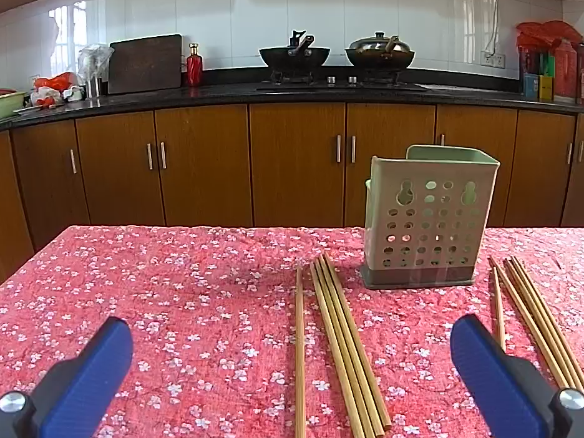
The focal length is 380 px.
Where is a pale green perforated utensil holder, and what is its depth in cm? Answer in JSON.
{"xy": [428, 199], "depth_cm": 35.8}
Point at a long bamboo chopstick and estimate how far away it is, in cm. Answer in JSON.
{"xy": [352, 337], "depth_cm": 31.7}
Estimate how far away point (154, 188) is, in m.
1.512
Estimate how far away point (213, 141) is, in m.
1.451
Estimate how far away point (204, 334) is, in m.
0.326
